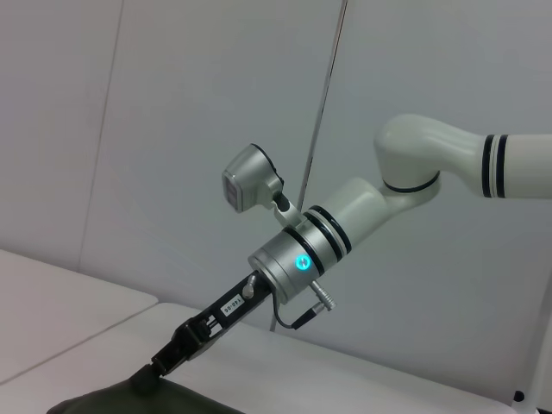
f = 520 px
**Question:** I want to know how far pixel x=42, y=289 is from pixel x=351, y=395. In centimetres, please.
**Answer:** Around 50.6 cm, point to point.

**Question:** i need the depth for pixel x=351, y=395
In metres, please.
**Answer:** I'd estimate 0.701 m.

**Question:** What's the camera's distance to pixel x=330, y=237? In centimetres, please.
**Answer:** Estimated at 51.4 cm.

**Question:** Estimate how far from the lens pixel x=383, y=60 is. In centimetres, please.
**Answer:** About 80.5 cm.

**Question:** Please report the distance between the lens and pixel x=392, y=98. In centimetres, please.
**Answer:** Its depth is about 80.7 cm.

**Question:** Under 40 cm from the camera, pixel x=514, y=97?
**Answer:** nope

